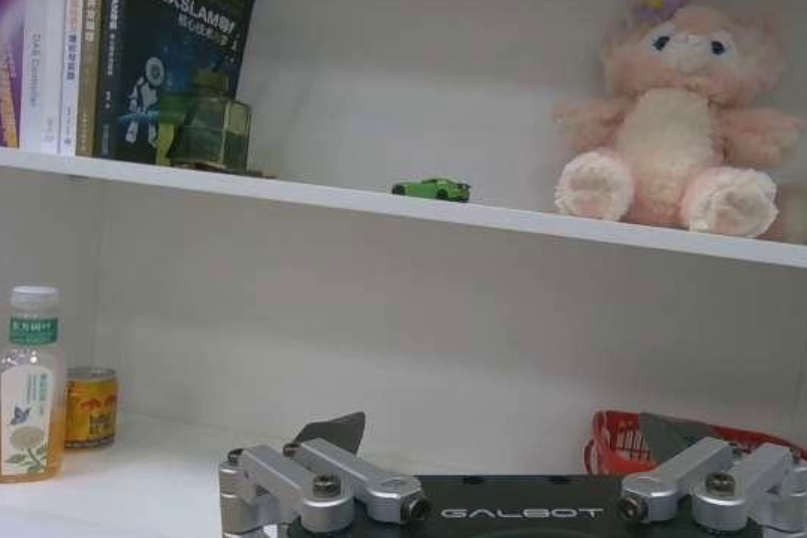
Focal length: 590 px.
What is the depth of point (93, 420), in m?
0.698
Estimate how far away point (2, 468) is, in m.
0.604
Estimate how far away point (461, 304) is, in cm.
77.2
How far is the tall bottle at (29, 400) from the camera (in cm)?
62.4
